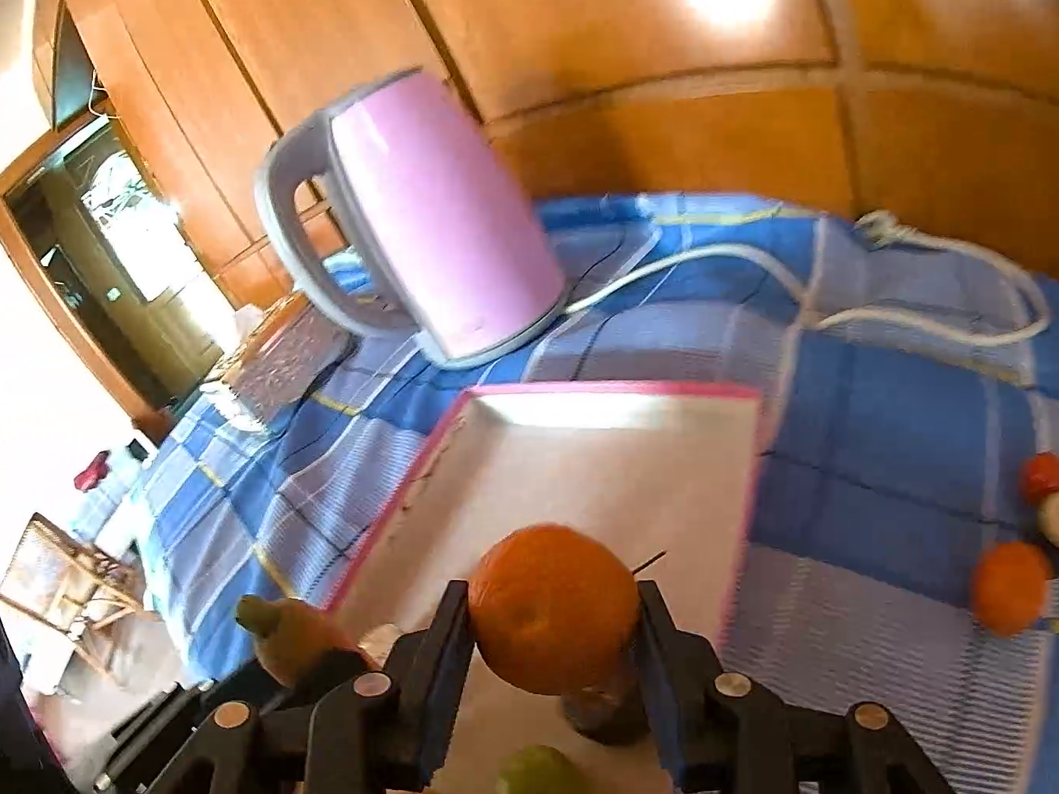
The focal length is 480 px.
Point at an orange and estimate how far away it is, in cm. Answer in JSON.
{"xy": [558, 607], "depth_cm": 9.6}
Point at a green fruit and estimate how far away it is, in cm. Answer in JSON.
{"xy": [541, 785], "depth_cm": 13.6}
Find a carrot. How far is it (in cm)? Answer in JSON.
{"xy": [287, 629], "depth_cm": 12.5}
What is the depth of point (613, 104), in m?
0.35
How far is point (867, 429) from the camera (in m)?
0.21
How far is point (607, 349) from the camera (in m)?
0.31
